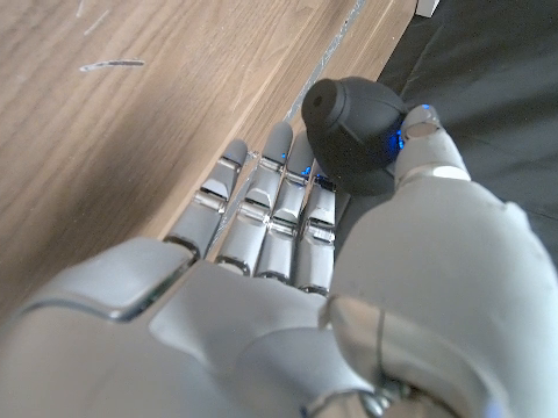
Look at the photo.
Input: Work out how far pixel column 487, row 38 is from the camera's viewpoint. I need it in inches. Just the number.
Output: 24.2
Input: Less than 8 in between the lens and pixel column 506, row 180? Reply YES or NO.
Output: NO
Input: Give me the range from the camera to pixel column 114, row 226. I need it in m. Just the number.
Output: 0.208
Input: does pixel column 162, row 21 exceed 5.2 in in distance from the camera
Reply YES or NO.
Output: YES
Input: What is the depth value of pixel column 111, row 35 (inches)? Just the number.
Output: 6.2
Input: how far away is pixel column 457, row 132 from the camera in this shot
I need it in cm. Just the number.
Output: 57.5
